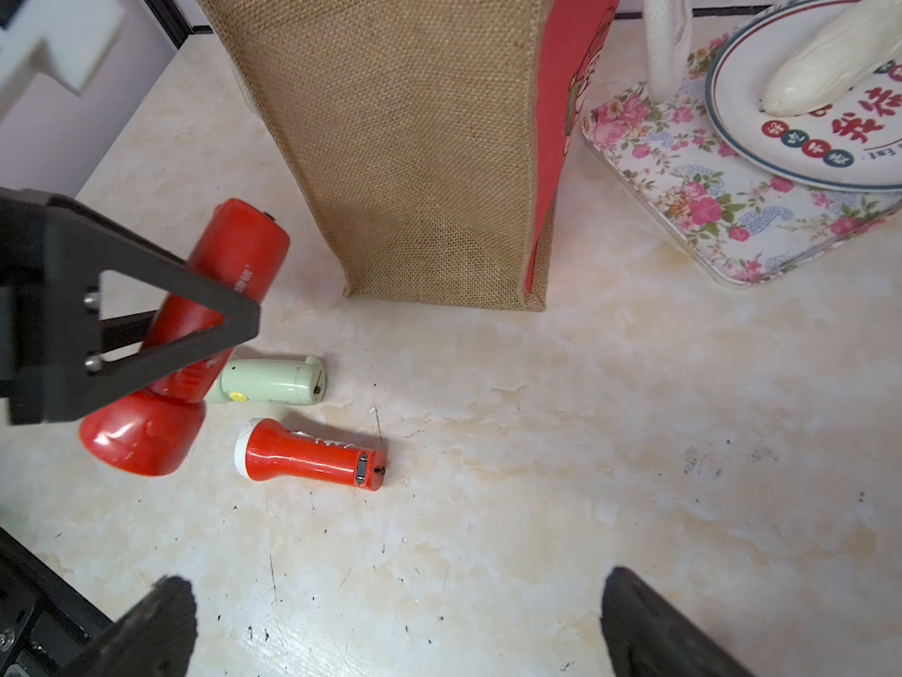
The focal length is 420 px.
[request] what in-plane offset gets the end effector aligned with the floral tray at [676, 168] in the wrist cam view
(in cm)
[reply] right by 24.4 centimeters / up by 6.4 centimeters
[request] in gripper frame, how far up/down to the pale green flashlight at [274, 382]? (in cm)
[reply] down by 8.9 centimeters
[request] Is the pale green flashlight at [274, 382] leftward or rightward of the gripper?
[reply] left
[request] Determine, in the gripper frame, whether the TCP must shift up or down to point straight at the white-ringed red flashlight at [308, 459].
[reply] down
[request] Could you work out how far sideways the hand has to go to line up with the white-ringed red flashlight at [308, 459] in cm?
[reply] left by 7.1 centimeters
